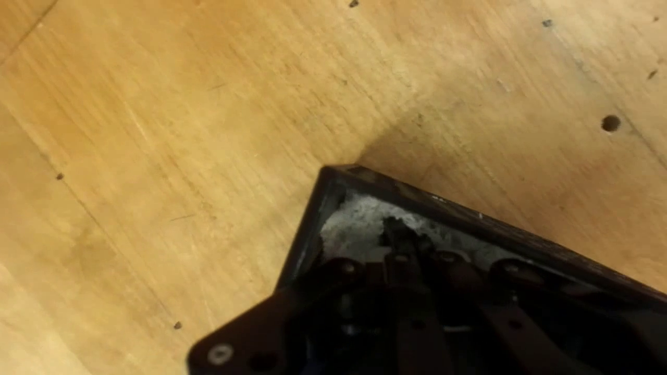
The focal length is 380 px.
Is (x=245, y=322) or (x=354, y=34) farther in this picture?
(x=354, y=34)

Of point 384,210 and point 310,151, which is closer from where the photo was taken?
point 384,210

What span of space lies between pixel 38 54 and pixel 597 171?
1.221 ft

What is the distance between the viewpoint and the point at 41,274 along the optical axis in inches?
10.96

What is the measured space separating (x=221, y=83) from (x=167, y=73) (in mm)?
39

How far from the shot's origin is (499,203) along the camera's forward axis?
0.770ft

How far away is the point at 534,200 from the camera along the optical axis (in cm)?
23.2

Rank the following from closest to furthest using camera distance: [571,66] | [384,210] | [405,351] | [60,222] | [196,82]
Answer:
[405,351]
[384,210]
[571,66]
[196,82]
[60,222]

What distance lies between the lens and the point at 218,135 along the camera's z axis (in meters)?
0.253

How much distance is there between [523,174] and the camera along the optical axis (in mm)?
232

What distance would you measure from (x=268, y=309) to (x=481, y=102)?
188 millimetres

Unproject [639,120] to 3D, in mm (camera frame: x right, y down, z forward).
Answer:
(176, -40, 221)

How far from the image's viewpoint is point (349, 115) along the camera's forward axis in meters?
0.242

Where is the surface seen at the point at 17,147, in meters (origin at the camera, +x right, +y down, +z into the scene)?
(-0.226, -0.030, 0.273)

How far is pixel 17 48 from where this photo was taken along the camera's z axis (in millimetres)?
267

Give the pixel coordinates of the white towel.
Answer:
(354, 224)

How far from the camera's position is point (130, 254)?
0.881 ft

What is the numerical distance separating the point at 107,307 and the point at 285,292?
0.230 meters
